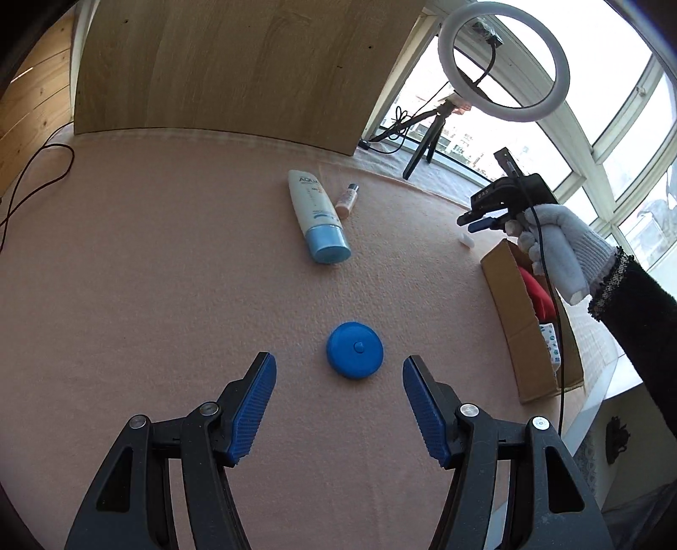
- In this picture, how far from the camera is the blue round disc, in millimetres? Return JSON.
- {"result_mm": 214}
- Point to a slim pink bottle. Return JSON.
- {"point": [348, 201]}
- Point x=400, y=67 and point x=460, y=385: which is further from the camera? Return JSON.
- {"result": "point x=400, y=67"}
- Looking at this photo, what's the depth of point x=314, y=233, in millimetres? Return JSON.
- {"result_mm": 253}
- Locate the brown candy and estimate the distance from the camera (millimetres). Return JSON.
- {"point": null, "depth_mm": null}
- Any pink blanket in view? Return JSON.
- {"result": true}
- Can you see a cardboard box? Return JSON.
- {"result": true}
